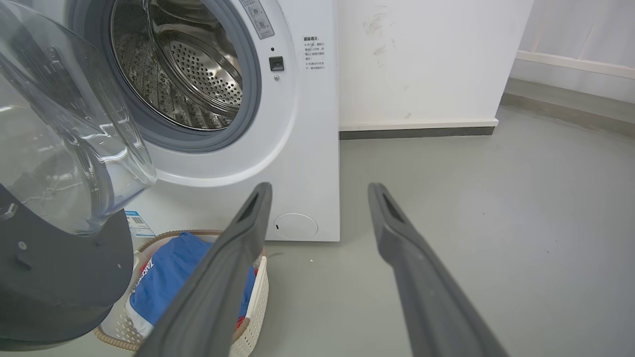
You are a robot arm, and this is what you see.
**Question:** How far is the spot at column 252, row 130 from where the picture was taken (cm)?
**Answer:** 48.1 centimetres

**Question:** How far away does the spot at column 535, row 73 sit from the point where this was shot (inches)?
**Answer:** 50.0 inches

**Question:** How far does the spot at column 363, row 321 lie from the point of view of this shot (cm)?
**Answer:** 53.2 centimetres

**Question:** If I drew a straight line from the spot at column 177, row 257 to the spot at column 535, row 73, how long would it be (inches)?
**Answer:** 72.1 inches

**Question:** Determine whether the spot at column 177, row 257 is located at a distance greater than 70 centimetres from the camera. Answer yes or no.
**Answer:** No

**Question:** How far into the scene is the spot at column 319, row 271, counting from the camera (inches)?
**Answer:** 24.9 inches

